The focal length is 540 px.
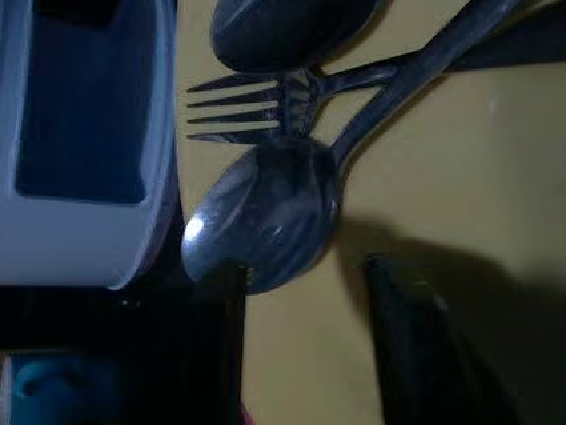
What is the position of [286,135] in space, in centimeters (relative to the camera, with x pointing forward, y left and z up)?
(15.4, -0.1, 2.2)

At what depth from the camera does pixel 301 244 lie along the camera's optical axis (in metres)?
0.141

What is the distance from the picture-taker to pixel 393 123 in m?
0.117

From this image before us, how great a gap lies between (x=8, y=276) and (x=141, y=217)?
3.56 inches

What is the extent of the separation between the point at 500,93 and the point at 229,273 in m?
0.059

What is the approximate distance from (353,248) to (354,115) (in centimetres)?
3.2

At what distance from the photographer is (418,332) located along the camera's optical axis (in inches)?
3.08

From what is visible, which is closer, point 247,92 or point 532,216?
point 532,216

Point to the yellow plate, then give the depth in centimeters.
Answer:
[502,219], 9.6 centimeters

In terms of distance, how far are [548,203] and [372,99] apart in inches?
1.73

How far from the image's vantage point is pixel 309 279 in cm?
14.9

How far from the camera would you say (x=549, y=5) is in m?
0.089

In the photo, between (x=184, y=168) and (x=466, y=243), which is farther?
(x=184, y=168)

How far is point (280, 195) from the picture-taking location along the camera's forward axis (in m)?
0.141

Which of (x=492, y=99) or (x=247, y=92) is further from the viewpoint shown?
(x=247, y=92)

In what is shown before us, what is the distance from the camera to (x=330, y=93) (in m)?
0.142

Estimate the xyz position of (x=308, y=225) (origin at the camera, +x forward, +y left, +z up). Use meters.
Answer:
(0.140, -0.006, -0.003)

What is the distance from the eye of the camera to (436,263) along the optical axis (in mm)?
107
